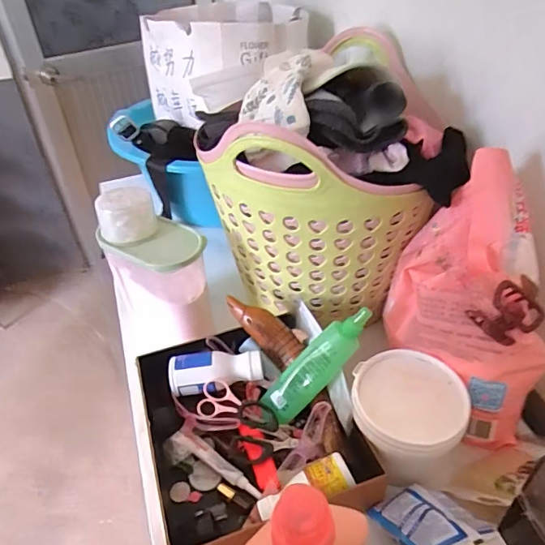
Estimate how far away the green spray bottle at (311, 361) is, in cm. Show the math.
Endpoints: (369, 310), (271, 415)
Real size ≈ 18.3 cm
Apparent size = √((369 − 271)² + (415 − 310)²) = 144 px
Focal length ≈ 470 px
Distance = focal length × real size / apparent size = 470 × 18.3 / 144 = 59.7 cm
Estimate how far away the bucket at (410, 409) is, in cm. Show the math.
Endpoints: (405, 349), (405, 485)
Real size ≈ 16.7 cm
Apparent size = 485 − 349 = 136 px
Distance = focal length × real size / apparent size = 470 × 16.7 / 136 = 57.7 cm
